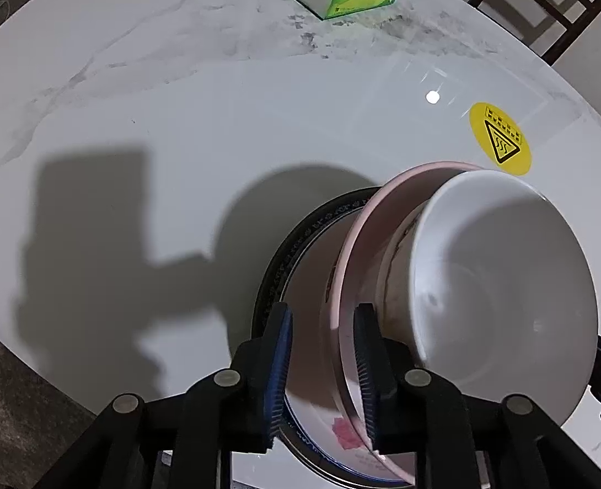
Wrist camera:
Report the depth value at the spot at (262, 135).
9.6in.
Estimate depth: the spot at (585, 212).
12.9in.
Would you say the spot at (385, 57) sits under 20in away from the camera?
Yes.
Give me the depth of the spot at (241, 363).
3.5in.
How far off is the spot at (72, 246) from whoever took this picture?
7.4in.
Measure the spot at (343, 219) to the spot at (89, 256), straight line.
6.4in.
